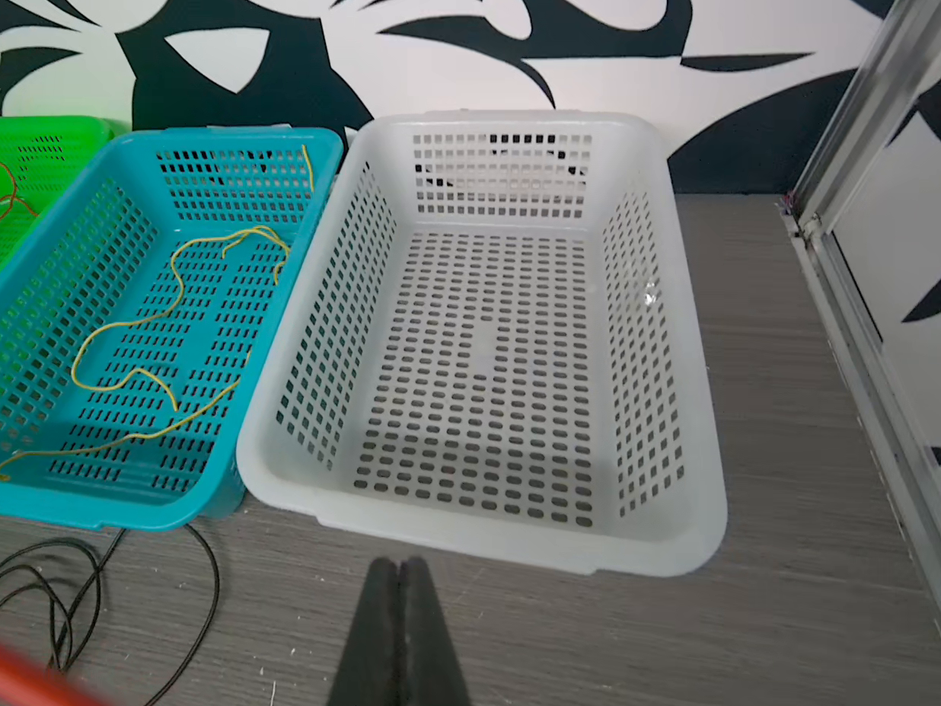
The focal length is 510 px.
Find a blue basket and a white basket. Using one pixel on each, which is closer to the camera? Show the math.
Blue basket: pixel (170, 187), depth ≈ 56.3 cm
White basket: pixel (480, 410), depth ≈ 40.4 cm
Comparison: 40.4 < 56.3
Closer to the camera: white basket
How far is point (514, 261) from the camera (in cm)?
49.4
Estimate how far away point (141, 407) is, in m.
0.442
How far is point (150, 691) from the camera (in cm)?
32.3
